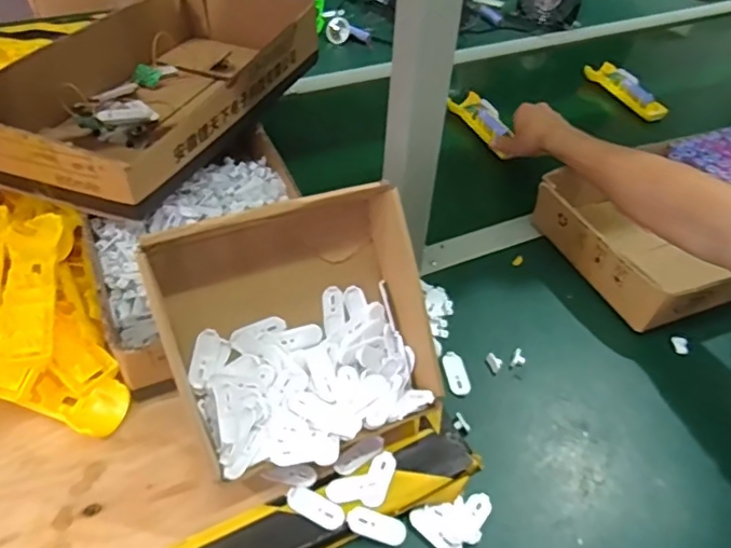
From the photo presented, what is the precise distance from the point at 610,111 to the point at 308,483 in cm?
88.1

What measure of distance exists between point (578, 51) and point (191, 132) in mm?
1267

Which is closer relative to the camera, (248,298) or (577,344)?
(248,298)

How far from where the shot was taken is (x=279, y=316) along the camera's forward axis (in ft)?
1.786

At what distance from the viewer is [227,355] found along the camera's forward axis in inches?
20.64

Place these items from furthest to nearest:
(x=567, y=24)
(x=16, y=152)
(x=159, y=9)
(x=567, y=24), (x=159, y=9), (x=16, y=152)

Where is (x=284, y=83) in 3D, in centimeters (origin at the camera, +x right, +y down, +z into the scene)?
(-10.7, -25.1, 80.1)

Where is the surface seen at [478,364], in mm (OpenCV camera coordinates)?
(117, 93, 626)

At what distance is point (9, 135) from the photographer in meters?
0.571

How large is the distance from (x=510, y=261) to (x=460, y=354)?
0.538 ft

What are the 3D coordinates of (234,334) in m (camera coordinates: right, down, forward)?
(-0.113, 0.053, 0.527)

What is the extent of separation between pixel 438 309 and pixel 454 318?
0.020 meters

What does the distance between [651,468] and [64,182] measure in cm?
62.7

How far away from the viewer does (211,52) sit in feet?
2.734

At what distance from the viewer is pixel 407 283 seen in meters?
0.540

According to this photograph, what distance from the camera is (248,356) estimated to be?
1.709ft

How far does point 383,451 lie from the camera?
53.4 cm

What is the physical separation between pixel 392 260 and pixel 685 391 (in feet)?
1.176

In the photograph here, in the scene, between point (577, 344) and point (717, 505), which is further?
point (577, 344)

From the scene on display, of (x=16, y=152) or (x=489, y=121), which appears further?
(x=489, y=121)

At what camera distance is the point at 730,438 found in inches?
23.86

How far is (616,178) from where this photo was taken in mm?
704

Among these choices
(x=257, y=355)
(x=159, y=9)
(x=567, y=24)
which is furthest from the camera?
(x=567, y=24)
